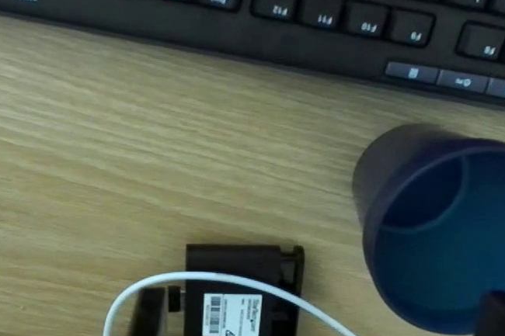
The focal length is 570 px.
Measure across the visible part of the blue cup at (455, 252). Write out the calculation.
True size ≈ 7.4 cm
Opposite edges: (437, 332), (482, 139)
Apparent size = √((482 - 437)² + (332 - 139)²) = 198 px
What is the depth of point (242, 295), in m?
0.29
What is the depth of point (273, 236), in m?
0.30
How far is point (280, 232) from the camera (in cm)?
29.8
